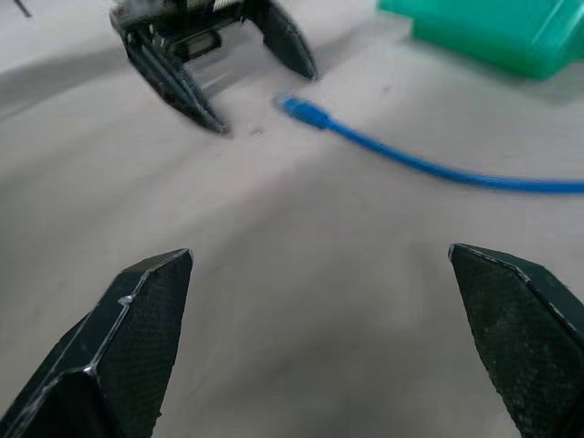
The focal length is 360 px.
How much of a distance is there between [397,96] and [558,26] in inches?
2.82

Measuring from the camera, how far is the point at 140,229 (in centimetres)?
14.9

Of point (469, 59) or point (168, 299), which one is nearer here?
point (168, 299)

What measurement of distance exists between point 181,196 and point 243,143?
43 millimetres

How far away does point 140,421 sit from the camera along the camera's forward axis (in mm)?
65

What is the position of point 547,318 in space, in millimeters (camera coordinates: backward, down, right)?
(-63, 18, 46)

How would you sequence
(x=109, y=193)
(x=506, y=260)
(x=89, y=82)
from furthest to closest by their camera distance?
(x=89, y=82) > (x=109, y=193) > (x=506, y=260)

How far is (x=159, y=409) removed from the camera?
7.4cm

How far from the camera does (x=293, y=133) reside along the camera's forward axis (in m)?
0.181

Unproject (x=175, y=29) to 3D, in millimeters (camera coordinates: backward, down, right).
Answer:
(-203, -108, -63)

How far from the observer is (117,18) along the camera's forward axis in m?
0.194

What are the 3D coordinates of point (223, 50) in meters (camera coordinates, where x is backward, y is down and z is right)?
(-0.246, -0.116, -0.044)

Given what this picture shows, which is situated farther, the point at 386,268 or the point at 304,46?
the point at 304,46

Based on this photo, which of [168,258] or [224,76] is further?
[224,76]

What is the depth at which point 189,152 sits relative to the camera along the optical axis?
0.591 feet

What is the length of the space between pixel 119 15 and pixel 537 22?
0.208 metres

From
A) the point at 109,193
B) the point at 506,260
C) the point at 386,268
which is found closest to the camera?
the point at 506,260

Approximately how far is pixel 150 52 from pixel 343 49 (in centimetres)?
11.6

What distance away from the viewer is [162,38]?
19.5 cm

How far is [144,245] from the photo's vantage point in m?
0.143

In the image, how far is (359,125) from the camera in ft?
0.579

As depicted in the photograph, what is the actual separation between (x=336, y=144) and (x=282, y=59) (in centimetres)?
8.5

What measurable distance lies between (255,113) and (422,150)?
0.090 meters
